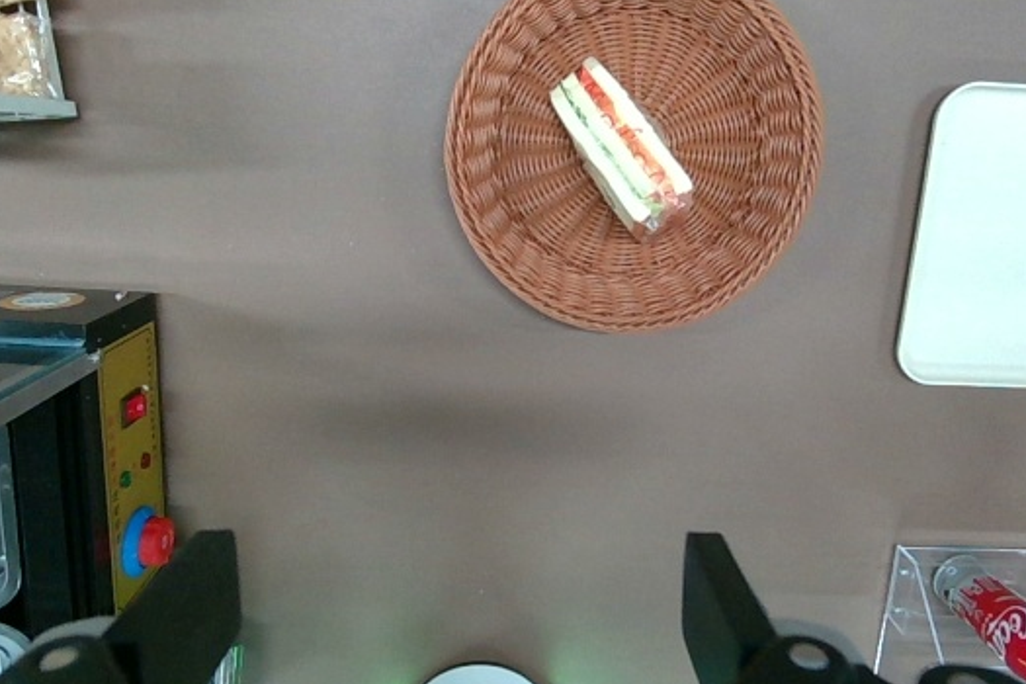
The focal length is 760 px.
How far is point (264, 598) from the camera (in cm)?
73.3
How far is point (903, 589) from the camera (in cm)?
74.0
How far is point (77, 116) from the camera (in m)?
0.629
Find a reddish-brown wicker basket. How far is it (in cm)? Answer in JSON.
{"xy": [698, 45], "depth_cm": 61.2}
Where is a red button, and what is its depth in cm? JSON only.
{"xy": [159, 530], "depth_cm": 64.3}
